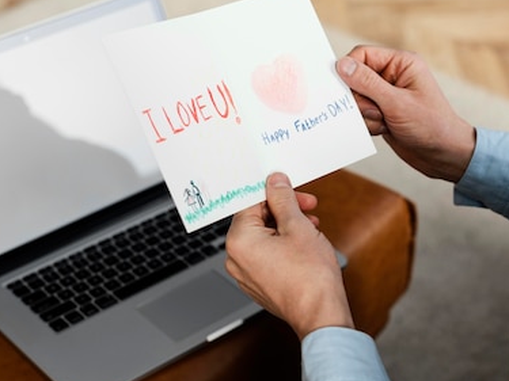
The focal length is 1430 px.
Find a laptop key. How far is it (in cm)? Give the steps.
Pixel: (149, 279)
Opposite edges: (117, 296), (183, 263)
Span in the image = sqrt((183 - 117)^2 + (296 - 263)^2) = 74 px
Physical span: about 7.0 cm
Distance from the camera = focal length * physical span / span in the image = 1430 * 7.0 / 74 = 135.3 cm
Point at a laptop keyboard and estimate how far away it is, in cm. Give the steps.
Pixel: (116, 269)
Opposite edges: (26, 304), (230, 223)
Span in the image = sqrt((230 - 26)^2 + (304 - 223)^2) = 219 px
Physical span: about 20.9 cm
Distance from the camera = focal length * physical span / span in the image = 1430 * 20.9 / 219 = 136.5 cm
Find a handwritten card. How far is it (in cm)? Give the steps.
Pixel: (240, 101)
Opposite edges: (121, 79), (363, 119)
Span in the image = sqrt((363 - 121)^2 + (119 - 79)^2) = 245 px
Physical span: about 20.8 cm
Distance from the camera = focal length * physical span / span in the image = 1430 * 20.8 / 245 = 121.4 cm
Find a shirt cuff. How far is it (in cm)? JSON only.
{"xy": [342, 365], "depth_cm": 111.1}
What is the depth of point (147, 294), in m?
1.348
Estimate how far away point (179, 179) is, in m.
1.191
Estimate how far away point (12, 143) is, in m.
1.353
